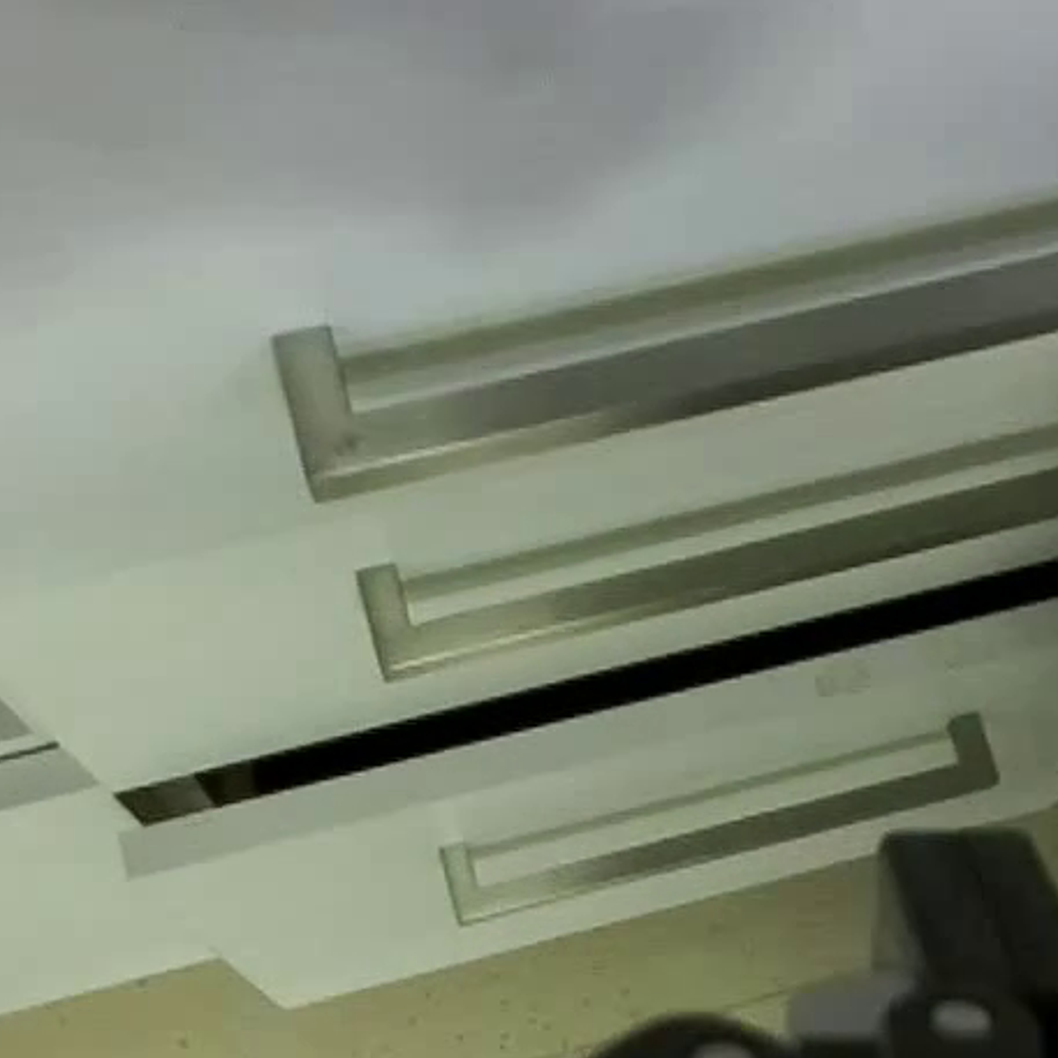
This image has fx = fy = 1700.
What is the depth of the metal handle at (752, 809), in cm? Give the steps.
Real span ≈ 26.4 cm
Endpoints: (447, 887), (990, 750)
Span in pixels = √((990 − 447)² + (887 − 750)²) = 560 px
Distance = focal length × real span ÷ span in pixels = 1700 × 26.4 ÷ 560 = 80.1 cm
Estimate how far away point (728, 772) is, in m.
0.726
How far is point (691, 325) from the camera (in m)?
0.389
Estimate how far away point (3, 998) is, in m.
0.860
